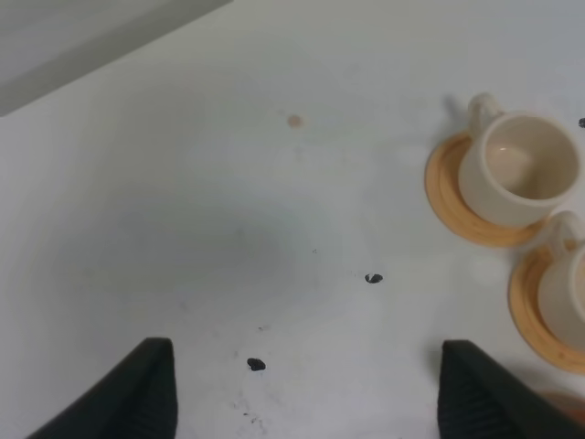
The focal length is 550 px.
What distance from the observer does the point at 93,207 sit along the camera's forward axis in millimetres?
355

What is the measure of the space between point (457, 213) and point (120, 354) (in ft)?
0.723

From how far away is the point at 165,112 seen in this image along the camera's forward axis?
38.1 centimetres

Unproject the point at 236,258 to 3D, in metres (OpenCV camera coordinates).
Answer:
(-0.034, 0.026, 0.344)

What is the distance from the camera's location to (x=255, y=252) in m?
0.346

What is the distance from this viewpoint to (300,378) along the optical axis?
31.6cm

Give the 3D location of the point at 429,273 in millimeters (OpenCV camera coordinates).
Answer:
(84, 34, 339)

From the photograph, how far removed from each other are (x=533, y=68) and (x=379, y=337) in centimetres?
22.0

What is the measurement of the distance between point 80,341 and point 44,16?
0.700 feet

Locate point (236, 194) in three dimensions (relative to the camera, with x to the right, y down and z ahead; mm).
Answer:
(-36, -15, 361)

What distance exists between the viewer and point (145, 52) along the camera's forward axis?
0.398 m

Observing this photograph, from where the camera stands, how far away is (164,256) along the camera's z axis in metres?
0.343

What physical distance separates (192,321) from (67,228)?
0.101m

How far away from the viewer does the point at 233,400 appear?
312 mm

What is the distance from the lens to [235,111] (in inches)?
15.12

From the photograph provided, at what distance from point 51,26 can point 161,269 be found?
7.27 inches

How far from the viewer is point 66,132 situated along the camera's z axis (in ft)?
1.235

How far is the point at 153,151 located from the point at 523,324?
9.99 inches
